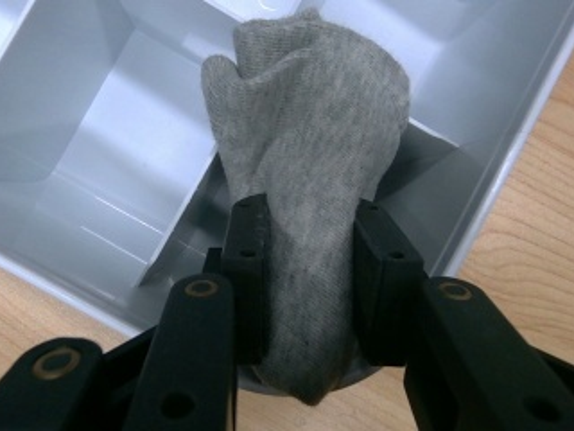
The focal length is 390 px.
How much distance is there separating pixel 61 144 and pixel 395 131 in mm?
125

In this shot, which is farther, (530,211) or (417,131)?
(530,211)

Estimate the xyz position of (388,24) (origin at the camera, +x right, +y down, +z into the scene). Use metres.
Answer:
(0.042, -0.080, 0.164)

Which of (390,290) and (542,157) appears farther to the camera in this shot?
(542,157)

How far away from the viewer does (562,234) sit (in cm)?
17.4

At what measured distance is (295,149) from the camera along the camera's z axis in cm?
9.3

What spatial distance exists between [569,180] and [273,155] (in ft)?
0.49

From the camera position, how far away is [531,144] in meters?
0.17

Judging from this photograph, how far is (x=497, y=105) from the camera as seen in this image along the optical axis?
0.339ft

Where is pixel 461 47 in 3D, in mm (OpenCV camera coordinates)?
(67, -64, 150)

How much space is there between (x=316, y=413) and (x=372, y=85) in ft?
0.45

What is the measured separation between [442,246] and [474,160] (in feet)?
0.08

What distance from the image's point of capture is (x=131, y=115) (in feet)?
0.51

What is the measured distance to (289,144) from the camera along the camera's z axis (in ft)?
0.31

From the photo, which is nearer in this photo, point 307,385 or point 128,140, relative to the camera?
point 307,385

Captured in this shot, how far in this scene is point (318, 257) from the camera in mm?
85

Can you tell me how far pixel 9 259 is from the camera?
7.7 centimetres

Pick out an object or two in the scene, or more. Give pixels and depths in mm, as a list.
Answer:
- grey cloth [314,135]: 92 mm
- tray [521,142]: 89 mm
